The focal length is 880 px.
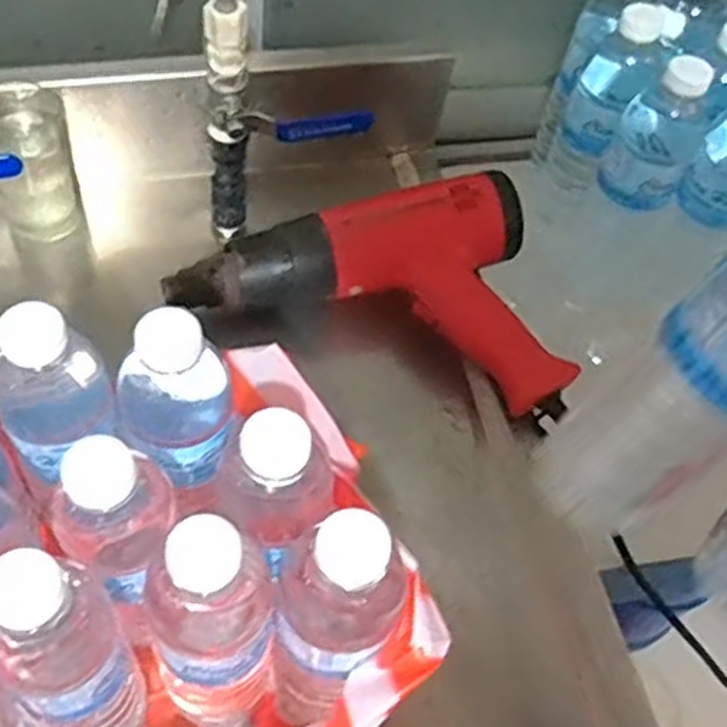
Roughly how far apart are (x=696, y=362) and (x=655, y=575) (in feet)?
1.208

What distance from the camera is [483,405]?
2.151 ft

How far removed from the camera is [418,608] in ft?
1.322

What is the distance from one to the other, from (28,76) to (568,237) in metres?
0.463

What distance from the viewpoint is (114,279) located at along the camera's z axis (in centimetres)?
68.2

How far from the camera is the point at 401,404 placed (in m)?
0.660

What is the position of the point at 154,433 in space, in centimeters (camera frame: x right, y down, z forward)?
(-11.1, 3.8, 45.1)

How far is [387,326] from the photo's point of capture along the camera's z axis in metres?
0.688

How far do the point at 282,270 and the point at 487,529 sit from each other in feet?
0.767

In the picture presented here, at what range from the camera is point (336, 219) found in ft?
2.145

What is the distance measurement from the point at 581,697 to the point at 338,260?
1.112 feet

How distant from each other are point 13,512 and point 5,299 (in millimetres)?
349

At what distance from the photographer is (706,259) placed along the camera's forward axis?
721 millimetres

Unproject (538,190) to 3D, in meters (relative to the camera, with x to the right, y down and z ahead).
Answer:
(0.148, -0.147, 0.787)

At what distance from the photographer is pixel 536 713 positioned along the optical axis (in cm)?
53.7

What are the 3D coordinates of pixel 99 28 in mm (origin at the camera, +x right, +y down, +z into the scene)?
(-213, -265, 705)

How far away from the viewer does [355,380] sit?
0.670 meters
